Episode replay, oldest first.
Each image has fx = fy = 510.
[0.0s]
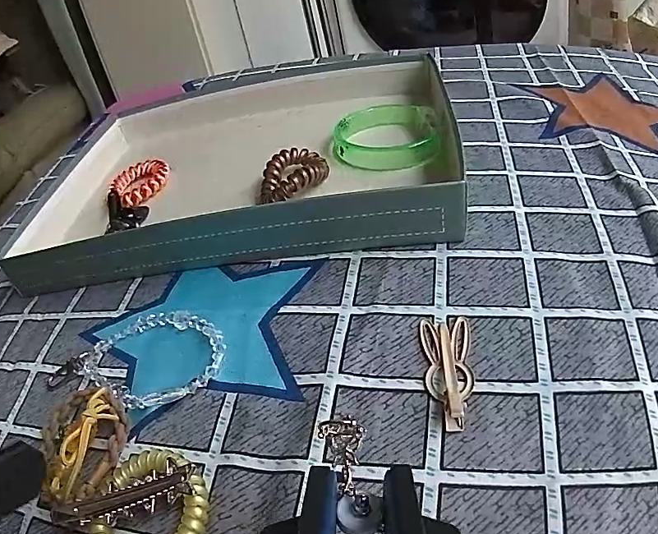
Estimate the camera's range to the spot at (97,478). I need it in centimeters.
17.9
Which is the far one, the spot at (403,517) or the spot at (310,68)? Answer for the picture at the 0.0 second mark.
spot at (310,68)
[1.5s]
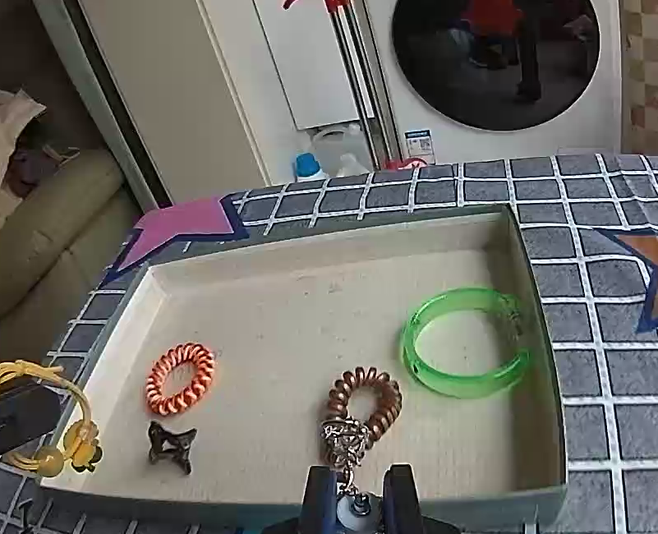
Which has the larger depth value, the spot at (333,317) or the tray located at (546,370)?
spot at (333,317)
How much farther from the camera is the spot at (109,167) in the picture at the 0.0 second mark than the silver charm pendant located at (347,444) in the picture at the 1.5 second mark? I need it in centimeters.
18.1
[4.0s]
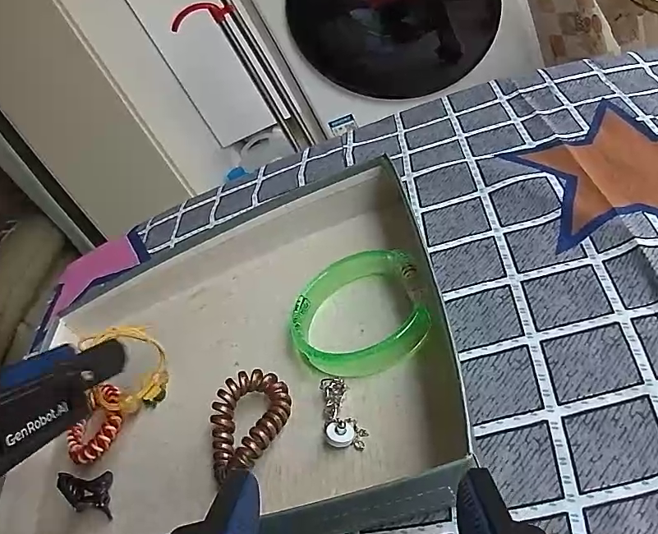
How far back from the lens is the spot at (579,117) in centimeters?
31.6
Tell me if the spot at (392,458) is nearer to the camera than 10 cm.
No
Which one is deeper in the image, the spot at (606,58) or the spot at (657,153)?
spot at (606,58)
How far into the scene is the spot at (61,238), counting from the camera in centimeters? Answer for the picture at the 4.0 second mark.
113.6
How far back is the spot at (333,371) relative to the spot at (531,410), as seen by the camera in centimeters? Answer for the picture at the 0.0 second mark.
3.0
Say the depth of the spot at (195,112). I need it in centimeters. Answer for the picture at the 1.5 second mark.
103.3
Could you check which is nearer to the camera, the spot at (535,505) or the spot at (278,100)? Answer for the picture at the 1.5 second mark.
spot at (535,505)
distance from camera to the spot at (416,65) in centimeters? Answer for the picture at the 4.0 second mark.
115.5
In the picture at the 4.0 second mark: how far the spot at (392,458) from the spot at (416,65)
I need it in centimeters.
113.5
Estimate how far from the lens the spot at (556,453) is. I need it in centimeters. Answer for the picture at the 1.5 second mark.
19.1
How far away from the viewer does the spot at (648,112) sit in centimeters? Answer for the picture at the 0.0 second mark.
34.1
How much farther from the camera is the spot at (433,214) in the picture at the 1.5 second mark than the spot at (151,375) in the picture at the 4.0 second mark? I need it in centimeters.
5.6
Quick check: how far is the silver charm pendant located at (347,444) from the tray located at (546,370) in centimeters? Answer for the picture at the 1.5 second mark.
10.6
